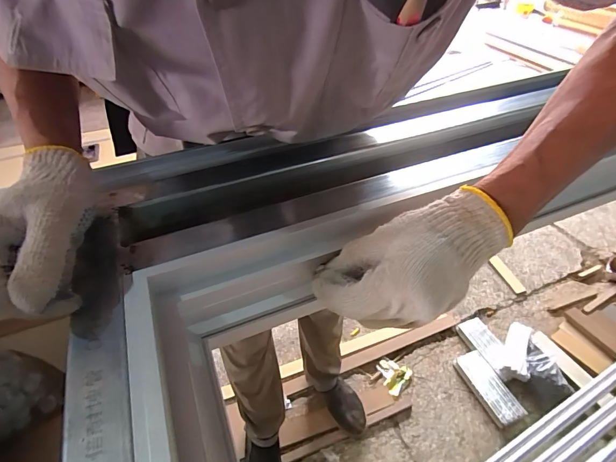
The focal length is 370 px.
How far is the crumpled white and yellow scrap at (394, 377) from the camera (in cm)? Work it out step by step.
Opposite edges: (376, 365), (407, 385)
Actual size ~ 12.3 cm
Size in the image = sqrt((407 - 376)**2 + (385 - 365)**2) = 37 px
Distance from the camera = focal length * actual size / size in the image = 370 * 12.3 / 37 = 123.0 cm
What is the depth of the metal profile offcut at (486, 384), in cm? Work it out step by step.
Opposite edges: (464, 354), (514, 422)
Actual size ~ 27.4 cm
Size in the image = sqrt((514 - 464)**2 + (422 - 354)**2) = 84 px
Distance from the camera = focal length * actual size / size in the image = 370 * 27.4 / 84 = 120.7 cm
